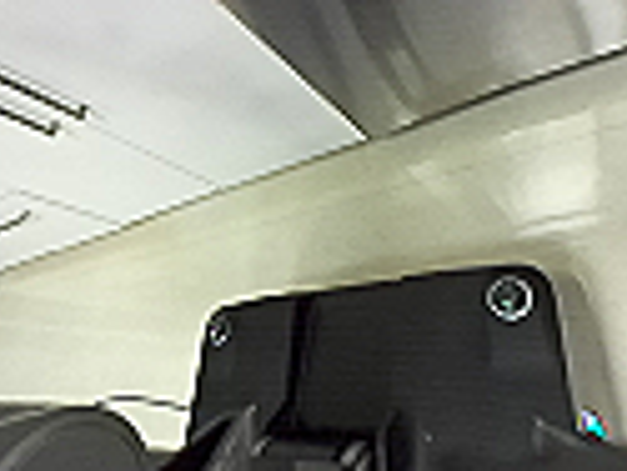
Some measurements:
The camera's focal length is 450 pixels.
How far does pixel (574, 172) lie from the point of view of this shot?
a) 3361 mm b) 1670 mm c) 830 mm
c
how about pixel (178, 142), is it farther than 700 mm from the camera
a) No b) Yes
b
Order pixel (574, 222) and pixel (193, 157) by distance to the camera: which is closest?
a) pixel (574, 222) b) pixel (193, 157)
a
